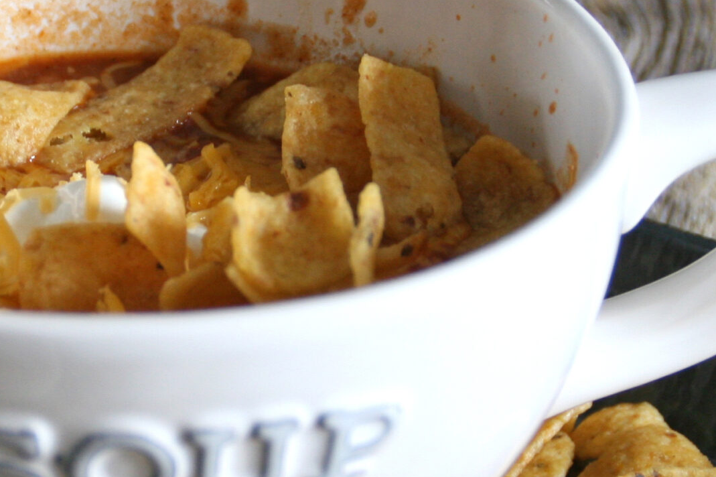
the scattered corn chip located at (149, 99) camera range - 14.6 in
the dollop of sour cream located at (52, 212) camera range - 12.7 in
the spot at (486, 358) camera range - 11.3 in
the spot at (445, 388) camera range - 11.3 in
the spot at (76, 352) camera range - 10.6 in
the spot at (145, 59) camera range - 15.2 in
